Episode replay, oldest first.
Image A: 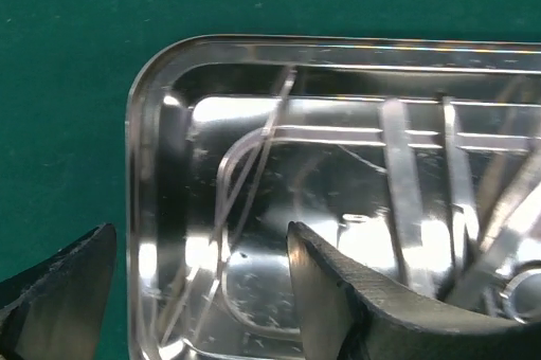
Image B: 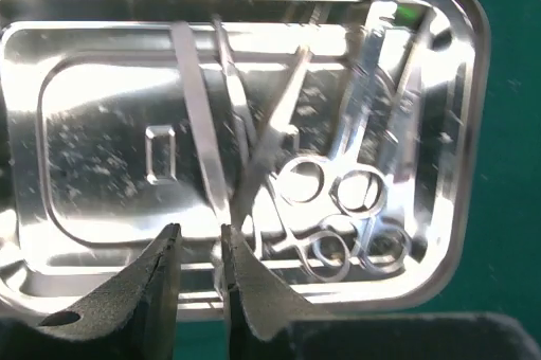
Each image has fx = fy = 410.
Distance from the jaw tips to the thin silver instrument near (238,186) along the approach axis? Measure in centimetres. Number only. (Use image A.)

2.7

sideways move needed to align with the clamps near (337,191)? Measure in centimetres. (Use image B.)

right: 6.5

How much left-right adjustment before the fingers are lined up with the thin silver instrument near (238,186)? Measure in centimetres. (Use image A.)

right: 1.4

